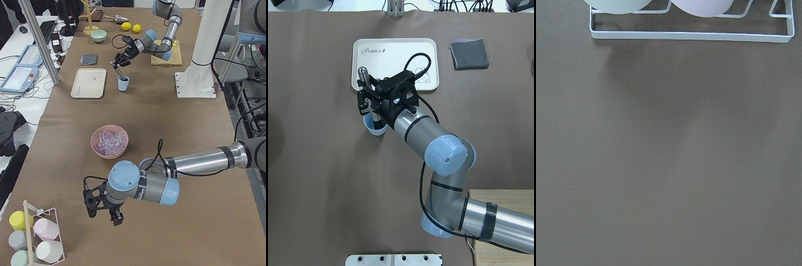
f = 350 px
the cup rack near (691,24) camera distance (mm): 403
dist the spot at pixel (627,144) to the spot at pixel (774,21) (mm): 222
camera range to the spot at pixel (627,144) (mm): 367
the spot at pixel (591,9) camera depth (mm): 389
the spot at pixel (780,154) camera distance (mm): 381
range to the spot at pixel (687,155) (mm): 371
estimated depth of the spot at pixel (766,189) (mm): 371
